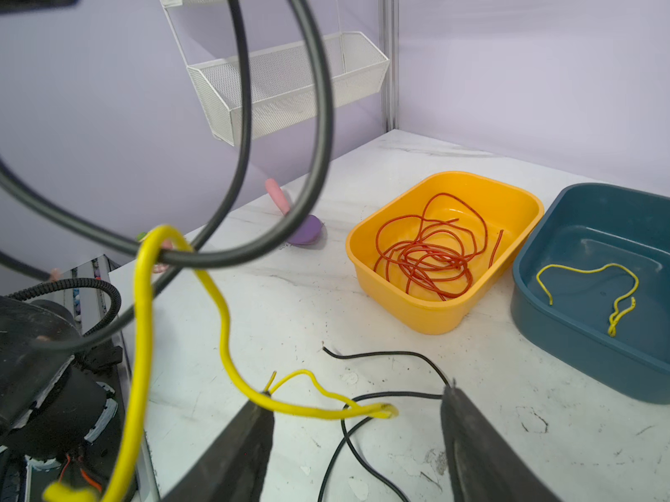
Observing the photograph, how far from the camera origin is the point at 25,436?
23.9cm

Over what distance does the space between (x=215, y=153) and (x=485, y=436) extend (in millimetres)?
598

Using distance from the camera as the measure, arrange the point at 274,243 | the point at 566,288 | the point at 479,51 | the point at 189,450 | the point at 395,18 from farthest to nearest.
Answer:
the point at 395,18 > the point at 479,51 > the point at 566,288 > the point at 189,450 > the point at 274,243

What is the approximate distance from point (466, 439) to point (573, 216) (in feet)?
1.398

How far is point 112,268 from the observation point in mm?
518

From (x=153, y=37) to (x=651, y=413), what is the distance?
0.718 metres

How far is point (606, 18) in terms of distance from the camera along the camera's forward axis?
385 mm

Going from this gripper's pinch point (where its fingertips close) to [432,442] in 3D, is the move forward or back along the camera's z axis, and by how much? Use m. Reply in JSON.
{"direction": "forward", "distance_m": 0.142}

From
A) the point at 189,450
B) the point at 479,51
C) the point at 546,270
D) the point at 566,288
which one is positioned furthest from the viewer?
the point at 479,51

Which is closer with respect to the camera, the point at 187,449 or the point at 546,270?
the point at 187,449

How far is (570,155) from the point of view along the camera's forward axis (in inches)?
19.78

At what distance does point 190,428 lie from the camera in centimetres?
28.3

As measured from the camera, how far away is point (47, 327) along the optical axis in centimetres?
23.3

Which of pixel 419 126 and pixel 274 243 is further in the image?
pixel 419 126

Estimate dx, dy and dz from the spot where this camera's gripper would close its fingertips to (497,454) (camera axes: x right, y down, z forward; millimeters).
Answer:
(32, -4, -32)

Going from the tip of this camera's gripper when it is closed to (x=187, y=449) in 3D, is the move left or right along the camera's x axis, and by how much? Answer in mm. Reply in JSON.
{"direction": "left", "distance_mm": 138}

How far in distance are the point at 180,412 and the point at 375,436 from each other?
195mm

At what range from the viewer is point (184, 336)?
0.366 m

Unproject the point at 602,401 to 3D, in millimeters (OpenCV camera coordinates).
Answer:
(234, 124, 235)

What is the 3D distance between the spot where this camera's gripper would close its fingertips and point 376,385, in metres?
0.203

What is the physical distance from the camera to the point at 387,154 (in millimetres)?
656

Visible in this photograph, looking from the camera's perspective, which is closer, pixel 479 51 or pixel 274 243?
pixel 274 243

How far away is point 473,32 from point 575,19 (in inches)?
6.99

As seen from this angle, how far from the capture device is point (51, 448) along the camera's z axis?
261 millimetres

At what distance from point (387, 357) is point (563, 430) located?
156 millimetres

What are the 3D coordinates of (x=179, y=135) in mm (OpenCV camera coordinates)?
(-271, -191, 510)

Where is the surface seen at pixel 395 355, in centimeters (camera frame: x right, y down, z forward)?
(6.5, 10.3, 29.8)
